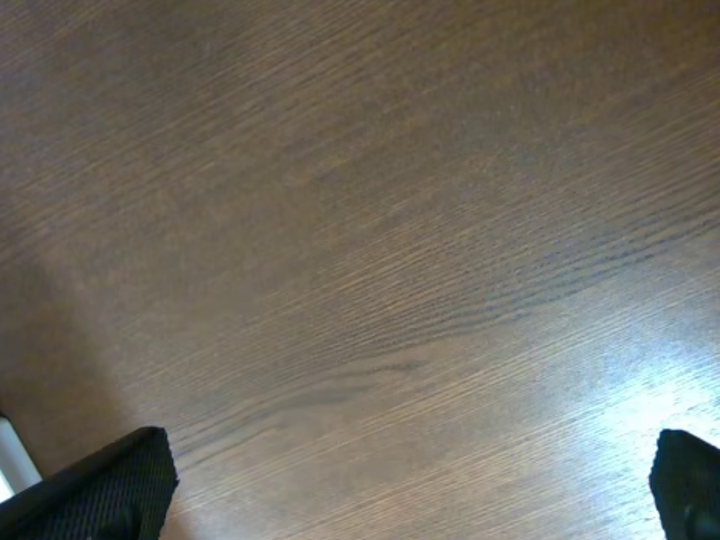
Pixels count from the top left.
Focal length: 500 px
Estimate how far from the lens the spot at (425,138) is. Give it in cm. 29.6 centimeters
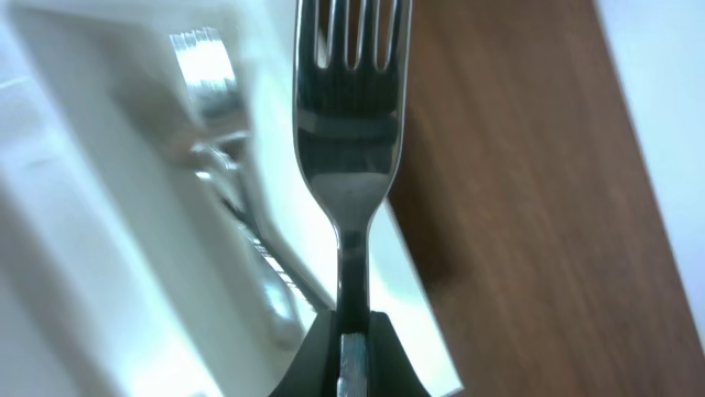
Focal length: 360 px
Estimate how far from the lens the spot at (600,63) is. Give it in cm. 24.6 centimeters
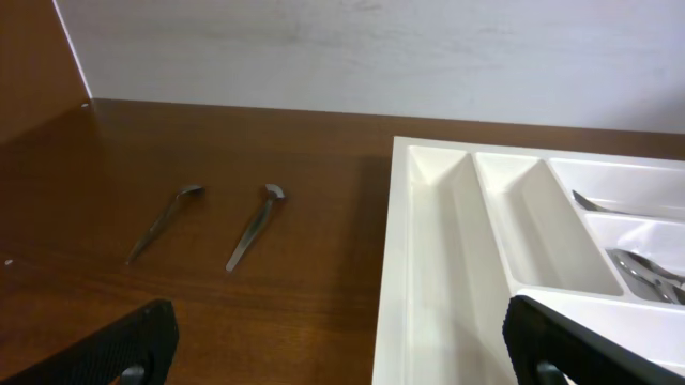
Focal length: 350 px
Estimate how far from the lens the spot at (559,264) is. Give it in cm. 31.9 centimeters
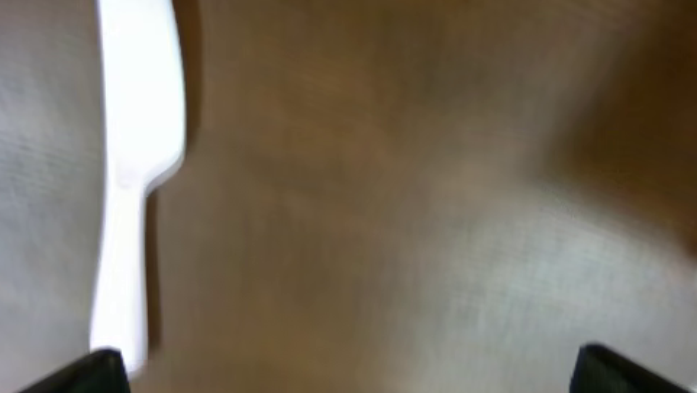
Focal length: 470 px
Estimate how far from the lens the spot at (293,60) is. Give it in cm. 12.3 centimeters
